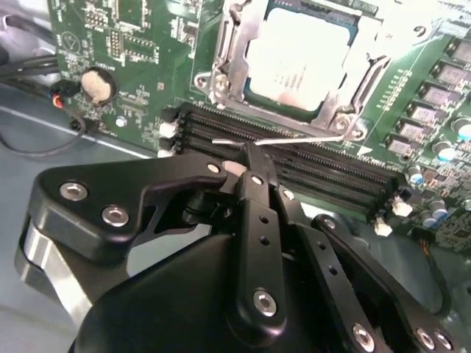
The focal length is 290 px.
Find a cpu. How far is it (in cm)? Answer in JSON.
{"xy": [295, 59], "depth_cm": 14.4}
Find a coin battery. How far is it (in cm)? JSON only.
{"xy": [98, 84], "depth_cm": 18.3}
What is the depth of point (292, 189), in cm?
20.2
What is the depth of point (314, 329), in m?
0.070
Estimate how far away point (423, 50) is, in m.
0.135
